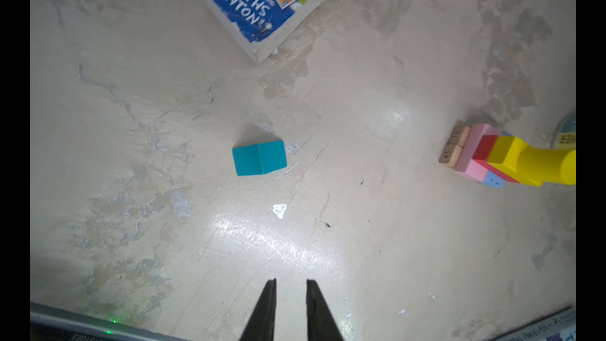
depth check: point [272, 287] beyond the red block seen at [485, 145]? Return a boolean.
False
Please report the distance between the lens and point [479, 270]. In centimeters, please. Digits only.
28.3
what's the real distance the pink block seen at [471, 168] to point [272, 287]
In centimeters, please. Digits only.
26.8
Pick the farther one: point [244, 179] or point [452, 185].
point [452, 185]
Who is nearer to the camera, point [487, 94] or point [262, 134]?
point [262, 134]
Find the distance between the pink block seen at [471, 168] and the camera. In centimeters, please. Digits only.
22.6
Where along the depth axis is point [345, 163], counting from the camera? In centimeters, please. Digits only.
23.4
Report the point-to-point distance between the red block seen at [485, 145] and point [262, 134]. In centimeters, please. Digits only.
25.3
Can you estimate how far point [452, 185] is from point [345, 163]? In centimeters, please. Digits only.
16.0
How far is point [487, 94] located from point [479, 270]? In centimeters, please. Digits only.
23.6
